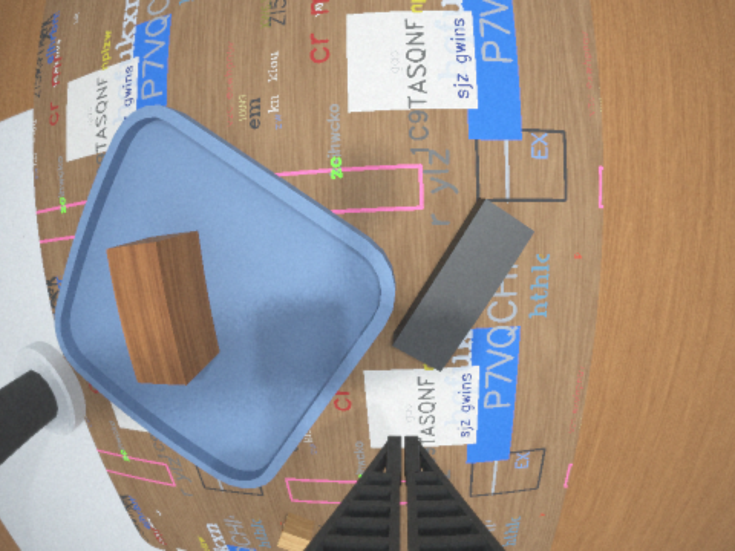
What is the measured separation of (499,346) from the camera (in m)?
0.244

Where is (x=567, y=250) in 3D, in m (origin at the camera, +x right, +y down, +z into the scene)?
(0.124, -0.016, 0.226)

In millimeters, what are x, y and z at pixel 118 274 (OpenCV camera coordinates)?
(-143, 0, 200)

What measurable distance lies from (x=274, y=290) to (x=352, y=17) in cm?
17.4

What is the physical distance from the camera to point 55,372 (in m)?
0.266

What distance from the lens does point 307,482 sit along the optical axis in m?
0.282

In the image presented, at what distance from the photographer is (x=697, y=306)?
0.948m

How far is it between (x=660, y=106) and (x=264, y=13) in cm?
112.4

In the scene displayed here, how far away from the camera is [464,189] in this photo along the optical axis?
0.734 ft

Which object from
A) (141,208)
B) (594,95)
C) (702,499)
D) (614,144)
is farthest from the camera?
(702,499)

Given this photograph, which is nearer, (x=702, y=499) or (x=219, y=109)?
(x=219, y=109)

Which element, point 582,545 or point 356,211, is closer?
point 356,211

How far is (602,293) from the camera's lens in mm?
970

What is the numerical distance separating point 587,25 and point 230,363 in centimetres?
32.6

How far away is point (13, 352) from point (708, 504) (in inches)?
90.35

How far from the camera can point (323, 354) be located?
0.252 metres

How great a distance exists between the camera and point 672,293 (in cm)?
94.8
